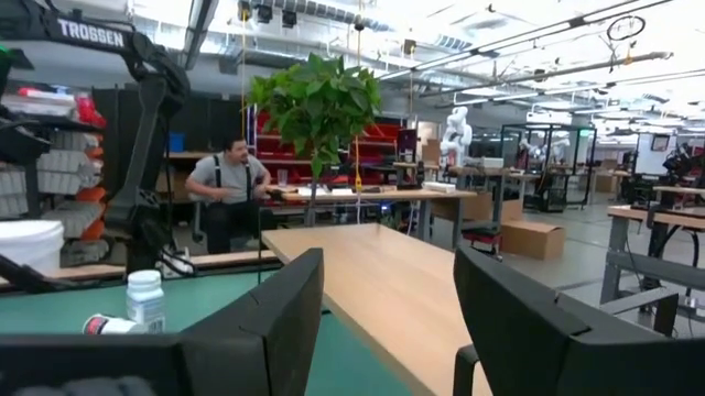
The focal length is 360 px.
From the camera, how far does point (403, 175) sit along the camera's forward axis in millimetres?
3833

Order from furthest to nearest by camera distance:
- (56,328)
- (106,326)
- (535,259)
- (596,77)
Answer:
(596,77) > (535,259) > (56,328) > (106,326)

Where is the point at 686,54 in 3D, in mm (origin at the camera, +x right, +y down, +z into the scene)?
(3750, -1633, 3992)

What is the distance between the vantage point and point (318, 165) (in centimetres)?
62.0

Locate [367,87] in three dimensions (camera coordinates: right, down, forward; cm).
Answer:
(2.2, -18.3, 58.3)

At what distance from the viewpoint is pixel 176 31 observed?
13.338ft

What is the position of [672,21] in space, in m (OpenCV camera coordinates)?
(3.114, -1.740, 3.465)

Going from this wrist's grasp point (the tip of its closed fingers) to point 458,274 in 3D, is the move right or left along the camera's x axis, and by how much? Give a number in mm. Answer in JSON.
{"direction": "right", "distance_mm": 20}

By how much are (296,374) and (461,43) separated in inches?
193.57

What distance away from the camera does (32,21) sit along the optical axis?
449 millimetres

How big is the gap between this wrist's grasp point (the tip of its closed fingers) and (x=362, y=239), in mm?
388

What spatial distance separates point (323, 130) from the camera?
1.921ft

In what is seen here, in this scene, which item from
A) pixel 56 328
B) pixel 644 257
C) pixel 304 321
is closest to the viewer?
pixel 304 321

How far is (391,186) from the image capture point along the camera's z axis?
3191mm

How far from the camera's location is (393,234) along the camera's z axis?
0.523 meters

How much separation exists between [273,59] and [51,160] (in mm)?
2970

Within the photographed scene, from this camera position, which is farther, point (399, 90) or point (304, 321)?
point (399, 90)

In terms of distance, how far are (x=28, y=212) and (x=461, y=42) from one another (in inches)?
174.75

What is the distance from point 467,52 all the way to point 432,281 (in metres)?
4.663

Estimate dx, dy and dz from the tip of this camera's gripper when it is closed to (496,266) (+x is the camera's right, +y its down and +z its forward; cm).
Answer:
(2.5, -0.2, -2.1)

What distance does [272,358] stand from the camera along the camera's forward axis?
61 mm

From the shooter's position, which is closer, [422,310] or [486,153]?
[422,310]

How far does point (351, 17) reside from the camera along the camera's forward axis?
3.797m

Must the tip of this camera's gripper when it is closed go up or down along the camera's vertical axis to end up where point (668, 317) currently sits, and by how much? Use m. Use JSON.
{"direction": "down", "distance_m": 0.067}

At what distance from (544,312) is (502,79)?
17.400 feet

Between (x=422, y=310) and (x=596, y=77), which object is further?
(x=596, y=77)

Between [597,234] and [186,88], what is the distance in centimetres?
546.3
